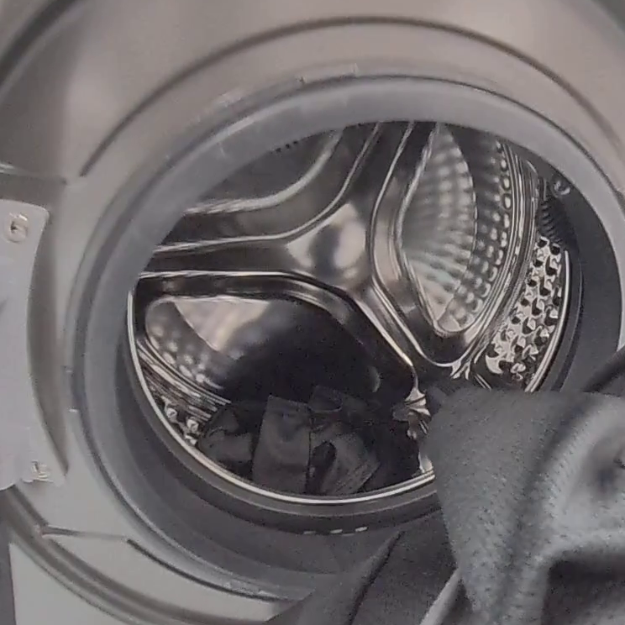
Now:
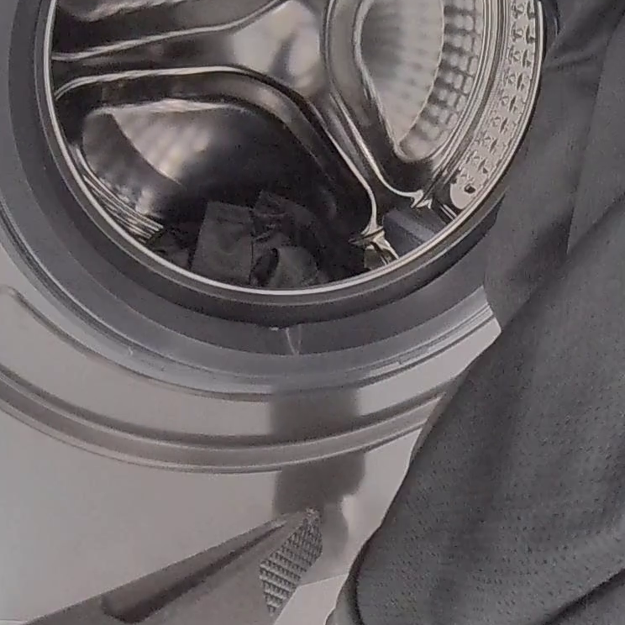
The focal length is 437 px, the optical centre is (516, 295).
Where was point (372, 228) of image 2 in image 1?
[414, 396]
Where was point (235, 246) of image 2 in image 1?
[294, 437]
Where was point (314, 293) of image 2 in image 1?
[369, 498]
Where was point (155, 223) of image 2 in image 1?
[215, 396]
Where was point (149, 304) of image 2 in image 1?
[235, 533]
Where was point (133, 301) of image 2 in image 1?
[224, 537]
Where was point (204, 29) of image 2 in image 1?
[256, 238]
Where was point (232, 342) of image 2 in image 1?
[305, 560]
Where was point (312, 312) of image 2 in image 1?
[368, 517]
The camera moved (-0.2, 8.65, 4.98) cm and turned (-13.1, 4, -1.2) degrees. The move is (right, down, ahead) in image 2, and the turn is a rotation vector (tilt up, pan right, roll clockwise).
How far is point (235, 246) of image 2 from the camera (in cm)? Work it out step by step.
Same point in image 1: (294, 437)
Lens distortion: too large to triangulate
Estimated depth ~ 34.1 cm
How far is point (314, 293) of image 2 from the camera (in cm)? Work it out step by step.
Same point in image 1: (369, 498)
Lens distortion: too large to triangulate
Estimated depth ~ 29.4 cm
